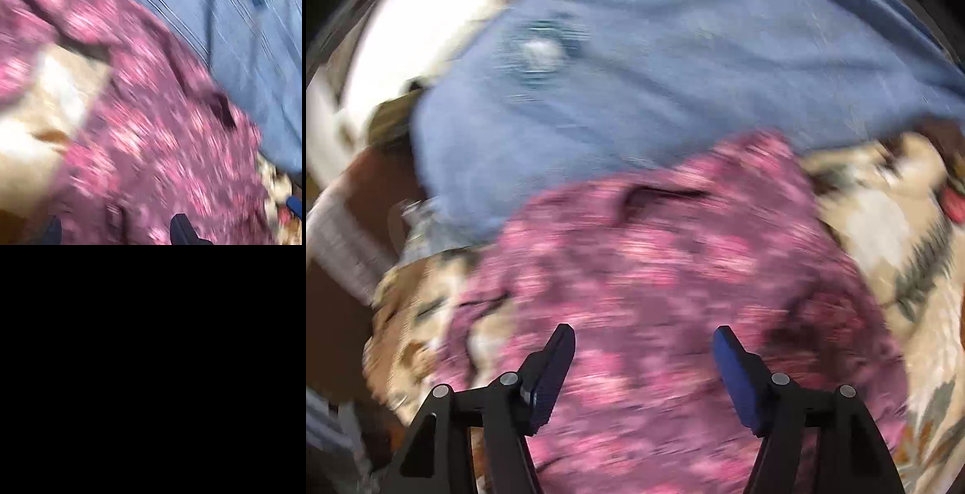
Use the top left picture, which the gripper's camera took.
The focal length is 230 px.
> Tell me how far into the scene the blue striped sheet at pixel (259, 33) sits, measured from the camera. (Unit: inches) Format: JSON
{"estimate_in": 17.9}
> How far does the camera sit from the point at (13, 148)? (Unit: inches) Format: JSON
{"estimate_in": 5.8}
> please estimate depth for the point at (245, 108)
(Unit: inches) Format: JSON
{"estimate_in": 20.3}
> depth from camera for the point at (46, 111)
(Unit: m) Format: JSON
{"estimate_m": 0.182}
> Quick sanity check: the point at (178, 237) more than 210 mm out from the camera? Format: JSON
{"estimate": false}
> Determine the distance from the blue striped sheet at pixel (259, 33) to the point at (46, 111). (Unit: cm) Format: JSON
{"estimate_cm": 46.7}
